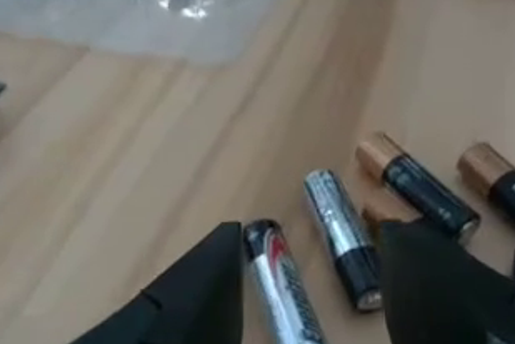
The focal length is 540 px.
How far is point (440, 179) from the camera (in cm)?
19.2
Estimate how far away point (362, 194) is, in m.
0.189
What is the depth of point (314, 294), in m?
0.161
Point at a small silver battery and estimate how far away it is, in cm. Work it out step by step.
Location: (274, 271)
Edge pixels: (265, 306), (306, 293)
Apparent size = sqrt((306 - 265)^2 + (306 - 293)^2) = 43 px
True size ≈ 1.2 cm
Depth = focal length * true size / apparent size = 540 * 1.2 / 43 = 15.1 cm
